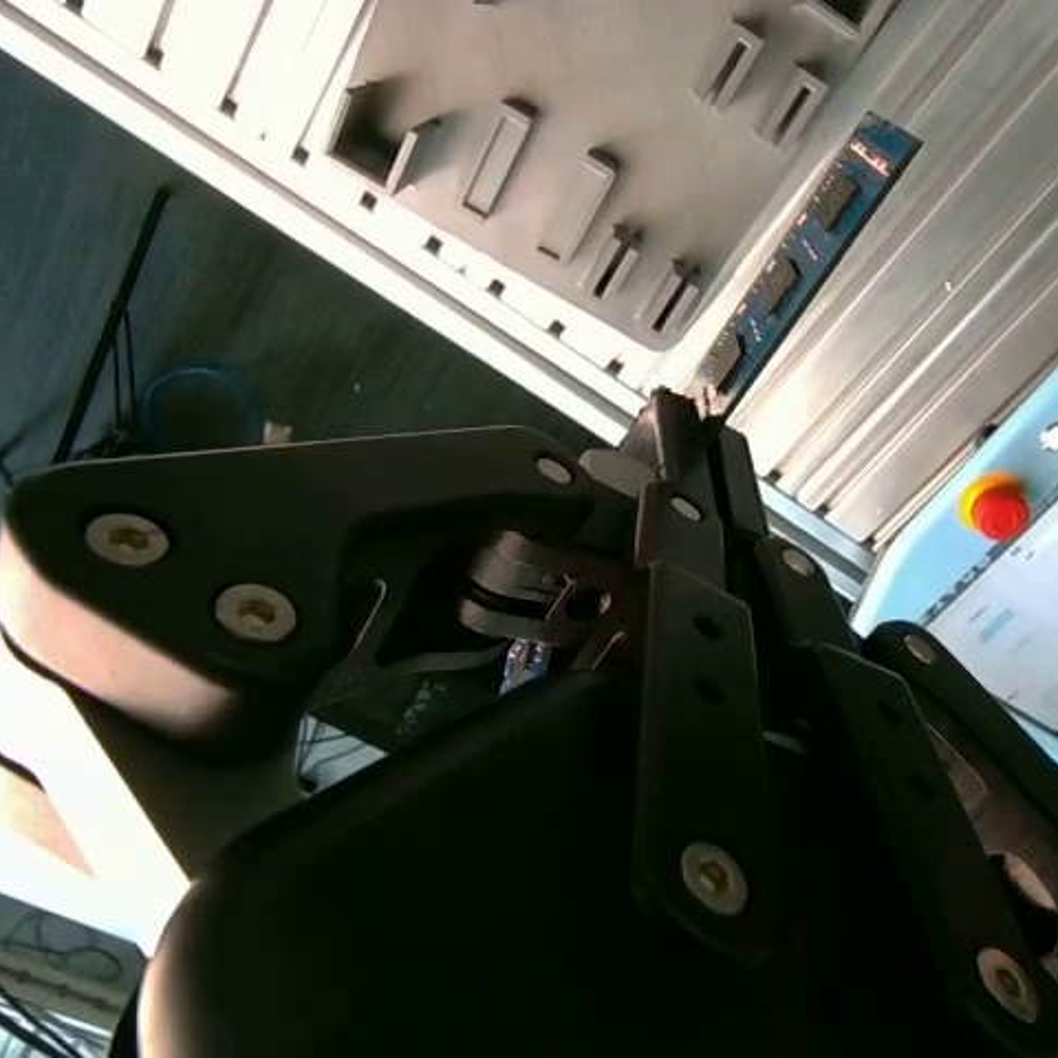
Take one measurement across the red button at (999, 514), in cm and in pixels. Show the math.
Physical span ≈ 2.8 cm
Edge pixels: (979, 528), (1023, 498)
Span in the image = √((1023 − 979)² + (528 − 498)²) = 53 px
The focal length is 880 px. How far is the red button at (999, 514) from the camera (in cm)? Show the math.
Distance = focal length × physical span ÷ span in the image = 880 × 2.8 ÷ 53 = 46.5 cm
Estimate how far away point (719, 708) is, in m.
0.088
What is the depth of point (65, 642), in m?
0.071
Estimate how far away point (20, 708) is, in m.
0.079
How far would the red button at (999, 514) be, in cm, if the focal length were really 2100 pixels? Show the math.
Distance = focal length × physical span ÷ span in the image = 2100 × 2.8 ÷ 53 = 110.9 cm
